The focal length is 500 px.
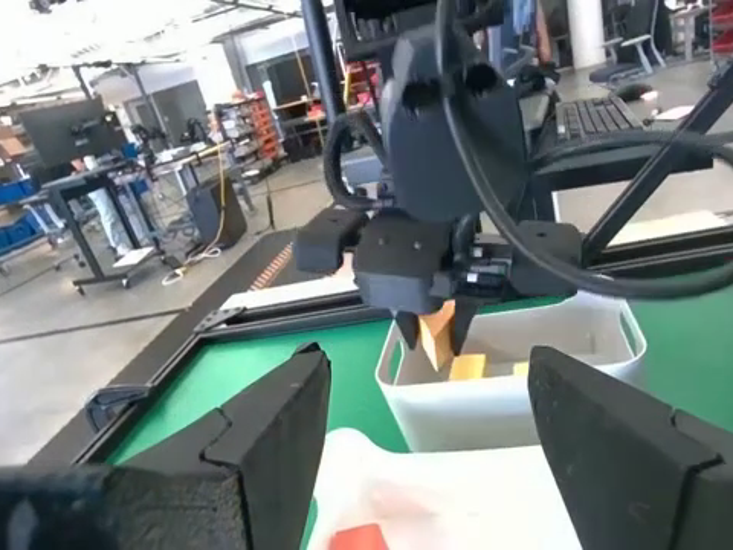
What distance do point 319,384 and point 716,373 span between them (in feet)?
1.50

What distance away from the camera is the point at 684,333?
0.47 meters

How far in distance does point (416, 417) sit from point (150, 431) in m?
0.36

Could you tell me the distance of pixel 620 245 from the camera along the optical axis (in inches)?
24.38

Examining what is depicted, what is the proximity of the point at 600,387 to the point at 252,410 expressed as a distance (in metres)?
0.06

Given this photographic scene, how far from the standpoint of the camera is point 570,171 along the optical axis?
34.15 inches

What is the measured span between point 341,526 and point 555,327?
0.894 feet

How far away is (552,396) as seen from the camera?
9.2 cm

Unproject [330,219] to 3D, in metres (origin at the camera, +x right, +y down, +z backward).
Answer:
(-0.025, -0.039, -0.350)

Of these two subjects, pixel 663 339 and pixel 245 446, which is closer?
pixel 245 446

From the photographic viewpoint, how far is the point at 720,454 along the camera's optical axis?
0.195 ft

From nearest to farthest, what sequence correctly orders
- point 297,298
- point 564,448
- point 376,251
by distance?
point 564,448
point 376,251
point 297,298

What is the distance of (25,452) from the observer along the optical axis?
2307 millimetres

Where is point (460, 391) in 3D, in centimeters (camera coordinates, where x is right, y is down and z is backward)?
(7.0, 8.7, -36.8)

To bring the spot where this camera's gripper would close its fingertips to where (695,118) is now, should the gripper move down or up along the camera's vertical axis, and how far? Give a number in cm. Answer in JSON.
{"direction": "up", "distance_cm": 17.8}

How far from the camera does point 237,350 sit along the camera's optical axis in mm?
717

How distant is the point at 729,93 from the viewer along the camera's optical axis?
1.536ft

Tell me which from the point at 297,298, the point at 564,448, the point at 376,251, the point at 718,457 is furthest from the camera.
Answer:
the point at 297,298

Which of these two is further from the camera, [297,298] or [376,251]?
[297,298]

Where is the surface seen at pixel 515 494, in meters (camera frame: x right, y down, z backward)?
(0.102, 0.150, -0.333)

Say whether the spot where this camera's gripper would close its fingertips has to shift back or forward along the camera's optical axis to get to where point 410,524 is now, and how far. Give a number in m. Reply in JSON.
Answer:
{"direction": "forward", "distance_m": 0.246}

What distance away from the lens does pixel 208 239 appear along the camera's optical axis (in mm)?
4731

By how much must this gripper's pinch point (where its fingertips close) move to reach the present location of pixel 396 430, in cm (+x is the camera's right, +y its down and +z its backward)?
(1.4, 12.8, -36.3)

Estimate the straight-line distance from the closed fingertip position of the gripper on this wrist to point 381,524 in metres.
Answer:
0.29

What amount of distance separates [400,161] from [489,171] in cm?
4.0
